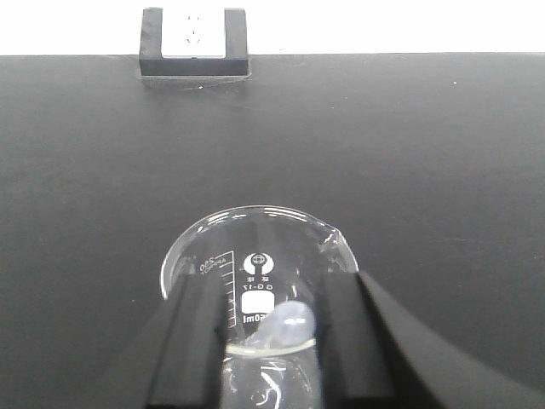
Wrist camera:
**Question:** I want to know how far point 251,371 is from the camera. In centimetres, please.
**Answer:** Roughly 15.7 centimetres.

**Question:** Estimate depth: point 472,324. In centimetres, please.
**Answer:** The depth is 25.7 centimetres.

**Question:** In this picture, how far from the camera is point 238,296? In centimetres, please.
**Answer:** I'd estimate 21.3 centimetres.

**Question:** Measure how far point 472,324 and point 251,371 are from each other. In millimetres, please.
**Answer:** Roughly 164 millimetres in a straight line.

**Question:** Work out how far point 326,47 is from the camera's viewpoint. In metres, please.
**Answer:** The camera is 0.663 metres from point 326,47.

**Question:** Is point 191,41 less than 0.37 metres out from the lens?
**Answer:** Nope.

